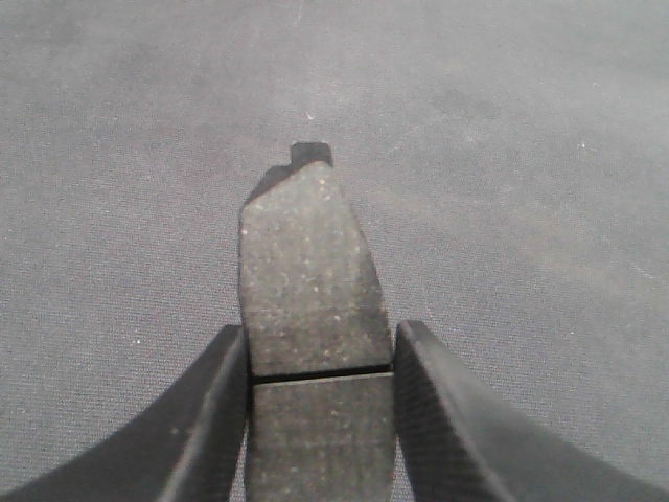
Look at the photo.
1. distance camera the point at (622, 179)
It's about 489 millimeters away.
2. Between the point at (498, 377) and the point at (559, 195), what's the distance?
Close to 197 millimeters.
3. Say the depth of the point at (498, 377).
The camera is 350 millimeters from the point at (498, 377).
4. What's the distance from my viewpoint to the point at (559, 195)?
About 464 millimeters.
